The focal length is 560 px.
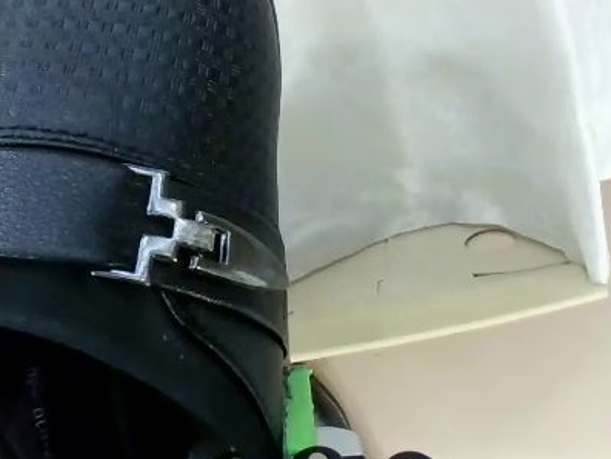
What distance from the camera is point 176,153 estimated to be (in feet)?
0.329

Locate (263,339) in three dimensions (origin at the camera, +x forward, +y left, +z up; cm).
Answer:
(11.1, 0.8, -2.2)

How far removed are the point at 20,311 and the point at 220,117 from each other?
0.179ft

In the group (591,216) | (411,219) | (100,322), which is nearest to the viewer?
(100,322)

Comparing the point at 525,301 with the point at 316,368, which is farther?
the point at 316,368

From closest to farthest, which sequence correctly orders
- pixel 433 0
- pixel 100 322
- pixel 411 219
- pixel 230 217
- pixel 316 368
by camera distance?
1. pixel 100 322
2. pixel 230 217
3. pixel 433 0
4. pixel 411 219
5. pixel 316 368

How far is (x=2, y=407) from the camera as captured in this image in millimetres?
104

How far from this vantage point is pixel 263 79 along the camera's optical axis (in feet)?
0.411

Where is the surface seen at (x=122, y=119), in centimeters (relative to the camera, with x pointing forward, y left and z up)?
(9.5, 3.2, 2.0)

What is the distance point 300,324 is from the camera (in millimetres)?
278

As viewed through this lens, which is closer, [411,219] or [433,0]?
[433,0]

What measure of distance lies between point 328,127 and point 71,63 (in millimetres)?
248

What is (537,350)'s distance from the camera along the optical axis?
1.199 feet

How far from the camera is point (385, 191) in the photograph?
0.340m

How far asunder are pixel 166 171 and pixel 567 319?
33.6 centimetres

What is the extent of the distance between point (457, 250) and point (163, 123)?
23.3 centimetres

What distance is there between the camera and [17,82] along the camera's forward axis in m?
0.089

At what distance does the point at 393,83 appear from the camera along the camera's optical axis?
1.040ft

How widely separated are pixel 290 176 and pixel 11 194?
26.9cm

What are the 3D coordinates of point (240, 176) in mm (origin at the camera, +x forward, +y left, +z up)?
(113, 13, 11)

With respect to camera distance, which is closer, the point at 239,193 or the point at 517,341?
the point at 239,193

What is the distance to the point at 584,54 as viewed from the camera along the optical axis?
0.955 ft

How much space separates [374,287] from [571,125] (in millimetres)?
135
